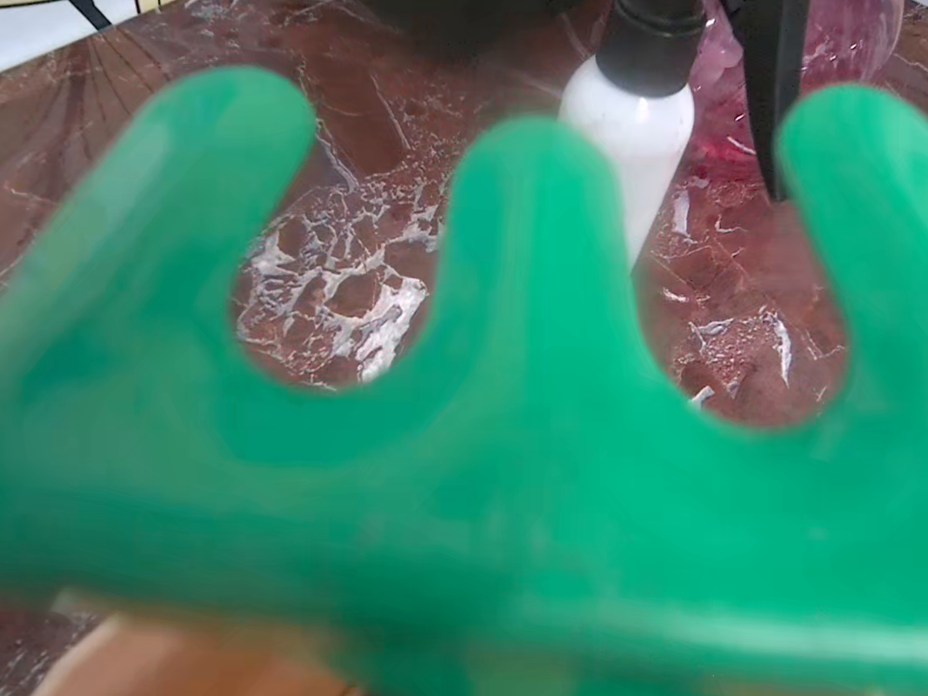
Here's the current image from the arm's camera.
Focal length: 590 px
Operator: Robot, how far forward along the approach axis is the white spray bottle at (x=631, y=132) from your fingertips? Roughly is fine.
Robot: roughly 13 centimetres
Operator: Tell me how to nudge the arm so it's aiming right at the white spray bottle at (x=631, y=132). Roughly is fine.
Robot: right: 5 centimetres / up: 4 centimetres
